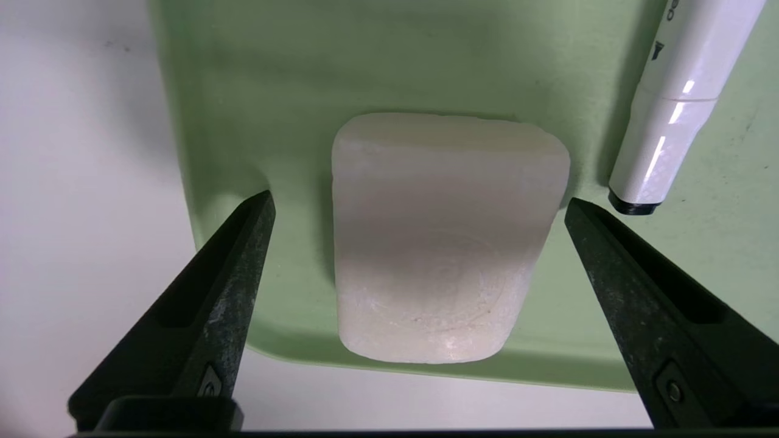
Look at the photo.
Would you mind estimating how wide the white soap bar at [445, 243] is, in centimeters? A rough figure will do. Close to 6 centimeters.
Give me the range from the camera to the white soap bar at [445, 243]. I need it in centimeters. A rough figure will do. 11 centimeters.
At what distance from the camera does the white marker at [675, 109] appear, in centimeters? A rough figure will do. That's 10 centimeters.
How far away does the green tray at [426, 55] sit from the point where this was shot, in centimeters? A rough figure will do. I'd estimate 10 centimeters.
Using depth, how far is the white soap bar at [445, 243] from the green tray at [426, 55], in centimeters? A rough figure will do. Somewhere around 5 centimeters.
